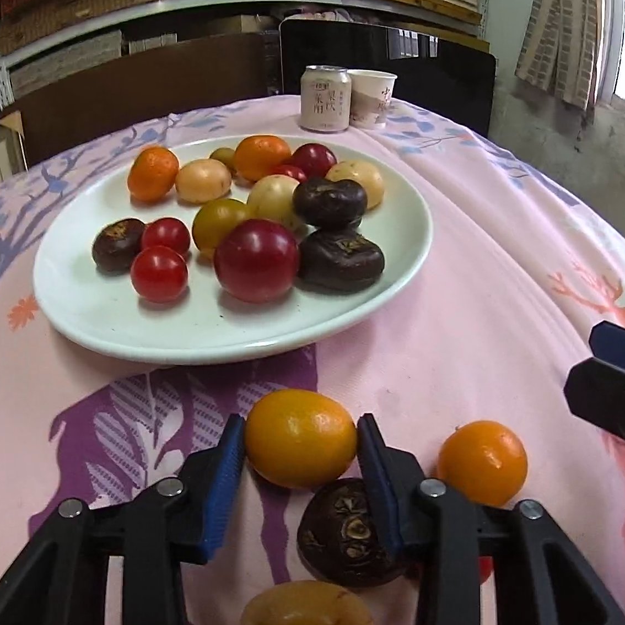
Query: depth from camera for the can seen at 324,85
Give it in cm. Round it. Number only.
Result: 33
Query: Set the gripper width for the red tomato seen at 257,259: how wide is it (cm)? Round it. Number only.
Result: 4
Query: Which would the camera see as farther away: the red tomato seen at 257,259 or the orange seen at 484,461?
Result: red tomato
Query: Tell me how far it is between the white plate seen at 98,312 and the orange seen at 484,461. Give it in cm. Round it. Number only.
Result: 19
